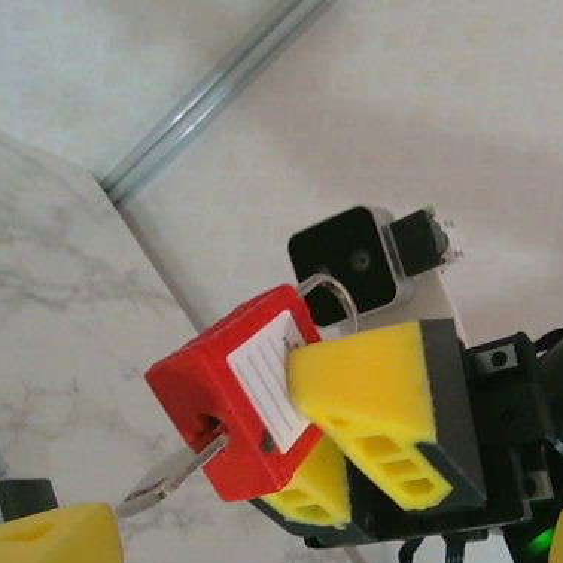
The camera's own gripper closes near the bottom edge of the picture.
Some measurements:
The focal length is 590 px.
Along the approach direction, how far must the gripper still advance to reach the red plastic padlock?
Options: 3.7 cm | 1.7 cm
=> 3.7 cm
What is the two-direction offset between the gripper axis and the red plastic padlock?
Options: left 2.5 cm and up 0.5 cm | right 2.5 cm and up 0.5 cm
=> left 2.5 cm and up 0.5 cm
